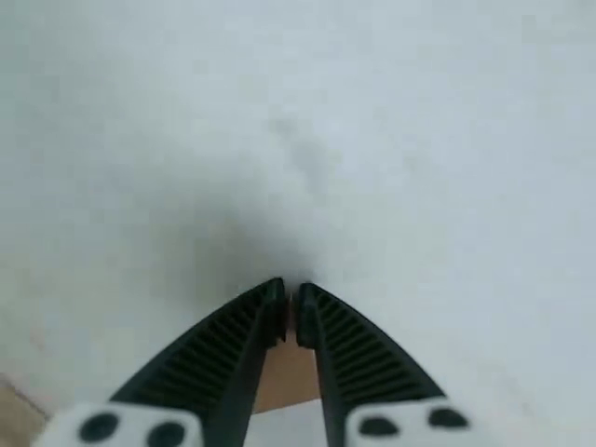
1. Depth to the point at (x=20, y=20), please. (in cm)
roughly 9.0 cm
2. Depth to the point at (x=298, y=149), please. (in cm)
roughly 10.1 cm
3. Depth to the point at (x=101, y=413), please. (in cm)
roughly 7.5 cm
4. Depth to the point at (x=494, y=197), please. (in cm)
roughly 10.5 cm
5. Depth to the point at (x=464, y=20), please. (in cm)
roughly 8.8 cm
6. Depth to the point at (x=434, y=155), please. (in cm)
roughly 10.0 cm
